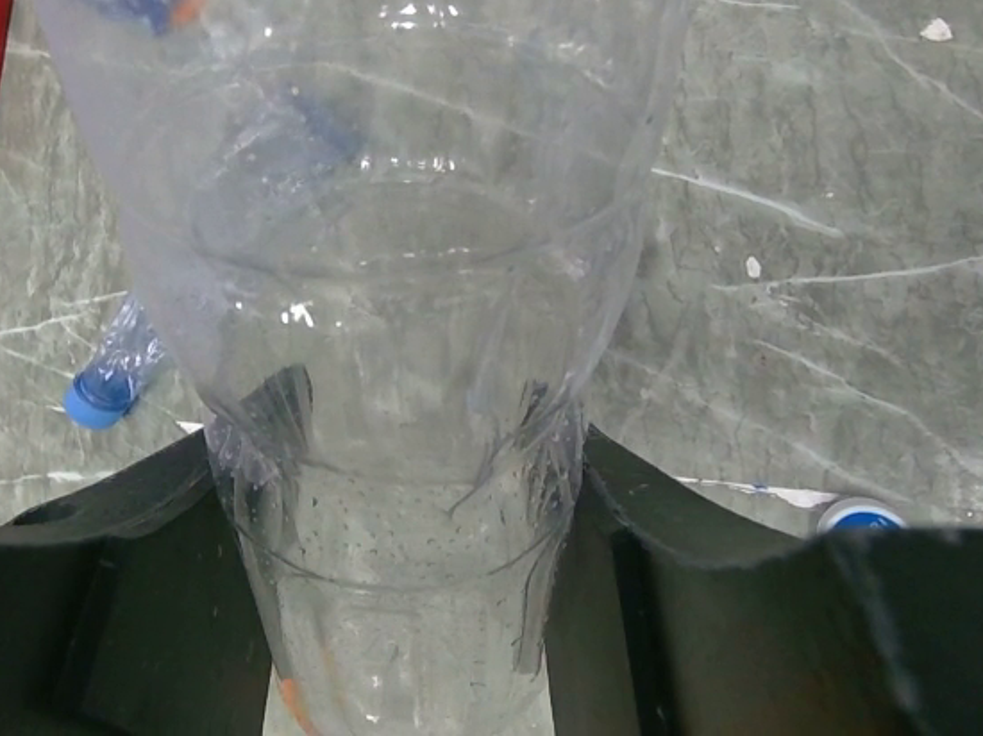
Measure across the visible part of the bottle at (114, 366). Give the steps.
True size ~ 3.3 cm
Opposite edges: (95, 354), (145, 386)
Apparent size = sqrt((145 - 95)**2 + (386 - 354)**2) = 59 px
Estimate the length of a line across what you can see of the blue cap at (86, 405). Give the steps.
True size ~ 3.2 cm
Opposite edges: (65, 392), (115, 422)
Apparent size = sqrt((115 - 65)**2 + (422 - 392)**2) = 58 px
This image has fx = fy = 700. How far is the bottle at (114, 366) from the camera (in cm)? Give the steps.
Depth = focal length * true size / apparent size = 700 * 3.3 / 59 = 39.2 cm
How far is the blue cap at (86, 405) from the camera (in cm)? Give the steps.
Depth = focal length * true size / apparent size = 700 * 3.2 / 58 = 38.6 cm
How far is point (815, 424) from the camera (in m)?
0.26
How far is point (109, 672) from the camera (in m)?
0.07
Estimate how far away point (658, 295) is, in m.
0.29
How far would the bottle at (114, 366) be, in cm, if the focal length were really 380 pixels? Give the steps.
Depth = focal length * true size / apparent size = 380 * 3.3 / 59 = 21.3 cm
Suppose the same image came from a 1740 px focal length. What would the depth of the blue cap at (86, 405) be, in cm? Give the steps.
Depth = focal length * true size / apparent size = 1740 * 3.2 / 58 = 96.0 cm
